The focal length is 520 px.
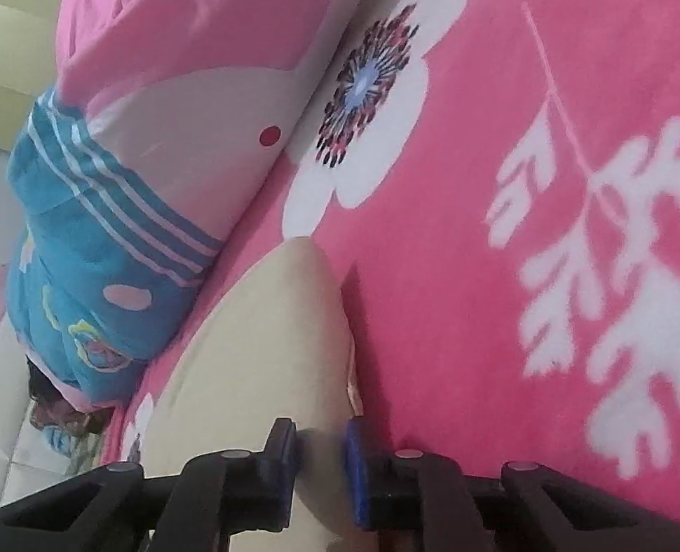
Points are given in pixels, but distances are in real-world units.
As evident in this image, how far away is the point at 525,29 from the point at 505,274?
4.61 inches

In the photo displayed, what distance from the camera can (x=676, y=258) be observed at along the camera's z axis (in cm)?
10.0

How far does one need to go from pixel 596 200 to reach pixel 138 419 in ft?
2.457

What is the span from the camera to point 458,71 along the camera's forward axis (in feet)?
0.789

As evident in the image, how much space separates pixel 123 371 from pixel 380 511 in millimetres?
792

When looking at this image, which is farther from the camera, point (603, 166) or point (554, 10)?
point (554, 10)

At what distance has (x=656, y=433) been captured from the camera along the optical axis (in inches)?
3.53

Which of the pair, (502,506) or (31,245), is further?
(31,245)

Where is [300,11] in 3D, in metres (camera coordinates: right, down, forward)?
(-0.029, -0.207, 0.370)

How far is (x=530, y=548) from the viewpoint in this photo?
6.8 cm

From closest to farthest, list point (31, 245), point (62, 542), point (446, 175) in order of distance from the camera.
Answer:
point (62, 542), point (446, 175), point (31, 245)

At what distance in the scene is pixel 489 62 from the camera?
0.704ft

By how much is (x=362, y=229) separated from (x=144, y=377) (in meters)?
0.640

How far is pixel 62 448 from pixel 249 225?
109.9 centimetres

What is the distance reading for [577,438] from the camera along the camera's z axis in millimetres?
107

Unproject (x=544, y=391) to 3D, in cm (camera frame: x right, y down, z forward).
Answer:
(5.2, 2.8, 12.3)

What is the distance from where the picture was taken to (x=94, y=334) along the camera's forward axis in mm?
729

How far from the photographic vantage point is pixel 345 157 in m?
0.351

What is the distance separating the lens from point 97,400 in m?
0.840

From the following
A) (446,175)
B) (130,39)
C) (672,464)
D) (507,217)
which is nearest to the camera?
(672,464)

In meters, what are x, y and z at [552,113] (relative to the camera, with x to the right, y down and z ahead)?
(0.072, -0.055, 0.160)

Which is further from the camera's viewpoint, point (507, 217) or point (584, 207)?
point (507, 217)
